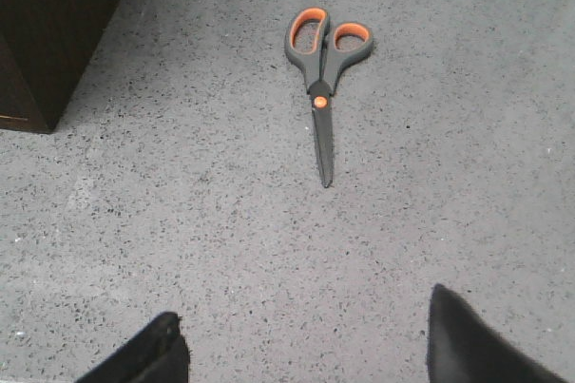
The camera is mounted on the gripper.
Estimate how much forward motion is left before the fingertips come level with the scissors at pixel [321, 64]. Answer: 12.8 in
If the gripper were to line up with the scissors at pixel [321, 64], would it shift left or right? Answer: Right
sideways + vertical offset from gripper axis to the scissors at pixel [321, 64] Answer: Right by 0.5 in / up by 2.0 in
